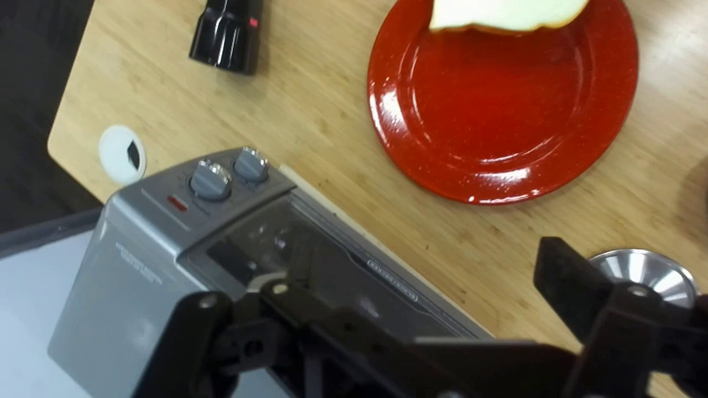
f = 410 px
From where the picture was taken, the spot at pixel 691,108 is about 14.8 inches away.
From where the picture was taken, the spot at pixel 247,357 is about 4.5 inches away.
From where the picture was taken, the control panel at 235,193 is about 15.1 inches away.
